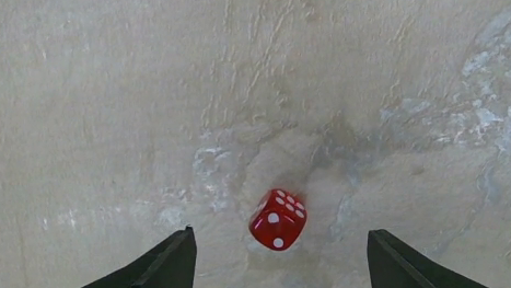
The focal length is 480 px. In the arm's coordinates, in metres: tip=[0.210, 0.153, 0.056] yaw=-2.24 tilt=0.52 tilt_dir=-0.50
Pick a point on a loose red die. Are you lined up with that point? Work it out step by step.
Loose red die: at (278, 219)
Spot straight below the gripper: (293, 182)
Offset right in the image ≈ -0.005 m
Offset up in the image ≈ -0.010 m
Image right, in the arm's axes = (cos(yaw), sin(yaw)) = (cos(-2.24), sin(-2.24)) = (-0.620, -0.784)
Image up, in the arm's axes = (-sin(yaw), cos(yaw)) = (0.784, -0.620)
Move = offset right * image right + offset up * image up = -0.005 * (-0.620, -0.784) + (-0.010) * (0.784, -0.620) = (-0.005, 0.010) m
Goal = tip + move = (0.210, 0.153) + (-0.005, 0.010) = (0.205, 0.163) m
Distance to move = sqrt((-0.005)^2 + 0.010^2) = 0.011 m
Lined up (within 0.02 m)? 0.011 < 0.02, so yes
